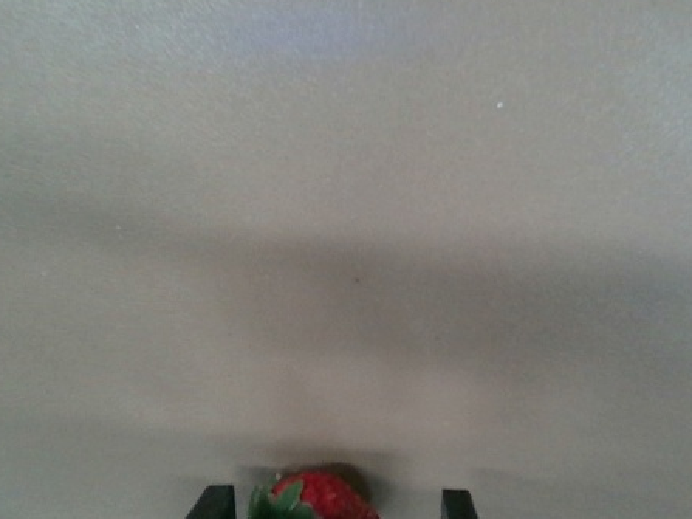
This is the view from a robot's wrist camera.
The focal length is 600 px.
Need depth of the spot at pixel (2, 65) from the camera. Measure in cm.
approx. 14.8 centimeters
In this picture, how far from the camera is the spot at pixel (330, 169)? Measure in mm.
approx. 151 millimeters
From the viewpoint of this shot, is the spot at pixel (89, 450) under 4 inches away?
no
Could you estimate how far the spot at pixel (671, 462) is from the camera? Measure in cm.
approx. 16.4 centimeters
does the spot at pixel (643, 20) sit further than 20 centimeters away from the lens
no
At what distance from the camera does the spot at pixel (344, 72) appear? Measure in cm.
approx. 14.6 centimeters
